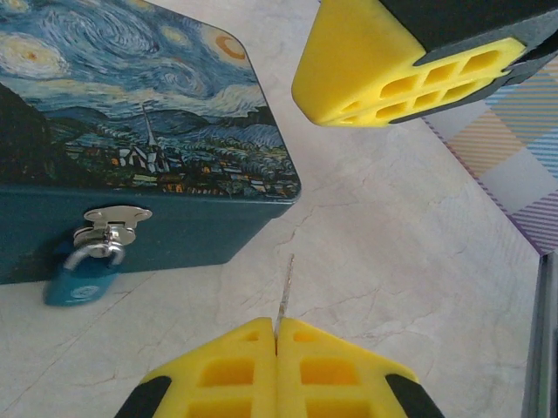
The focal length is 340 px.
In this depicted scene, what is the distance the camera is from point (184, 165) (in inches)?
5.40

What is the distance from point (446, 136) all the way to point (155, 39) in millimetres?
617

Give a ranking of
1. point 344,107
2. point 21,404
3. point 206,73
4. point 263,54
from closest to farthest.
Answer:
point 344,107 → point 21,404 → point 206,73 → point 263,54

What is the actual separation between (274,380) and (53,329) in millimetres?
129

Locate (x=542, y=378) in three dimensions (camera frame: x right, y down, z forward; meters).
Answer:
(0.273, 0.171, 0.345)

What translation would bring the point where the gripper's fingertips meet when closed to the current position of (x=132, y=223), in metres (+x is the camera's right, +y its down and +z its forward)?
(-0.055, -0.030, 0.037)

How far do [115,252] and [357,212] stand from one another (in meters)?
0.235

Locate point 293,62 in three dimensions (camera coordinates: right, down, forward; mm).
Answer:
(24, -187, 431)

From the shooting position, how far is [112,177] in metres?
0.117

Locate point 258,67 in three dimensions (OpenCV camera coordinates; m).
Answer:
(-0.017, -0.156, 0.373)

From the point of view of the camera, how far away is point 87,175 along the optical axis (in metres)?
0.112

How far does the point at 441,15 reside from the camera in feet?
0.265

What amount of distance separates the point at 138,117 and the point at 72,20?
0.056 meters

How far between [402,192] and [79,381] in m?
0.355

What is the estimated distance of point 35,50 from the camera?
12.8 cm

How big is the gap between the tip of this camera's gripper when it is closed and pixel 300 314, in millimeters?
134

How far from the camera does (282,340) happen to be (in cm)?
7.7

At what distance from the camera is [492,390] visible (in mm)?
287

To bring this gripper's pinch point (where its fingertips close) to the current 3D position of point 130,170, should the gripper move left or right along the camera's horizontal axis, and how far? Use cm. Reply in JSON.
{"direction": "left", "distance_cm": 5.2}

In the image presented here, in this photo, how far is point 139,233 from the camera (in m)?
0.142

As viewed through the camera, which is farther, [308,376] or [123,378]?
[123,378]

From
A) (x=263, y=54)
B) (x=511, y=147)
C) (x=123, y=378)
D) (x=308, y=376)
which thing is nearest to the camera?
(x=308, y=376)

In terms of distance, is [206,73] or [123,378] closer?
[123,378]

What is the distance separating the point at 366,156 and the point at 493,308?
0.215m

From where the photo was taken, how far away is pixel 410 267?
321 millimetres

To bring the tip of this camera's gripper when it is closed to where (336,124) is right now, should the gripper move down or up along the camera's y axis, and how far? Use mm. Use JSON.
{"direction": "up", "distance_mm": 63}

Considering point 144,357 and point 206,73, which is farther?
point 206,73
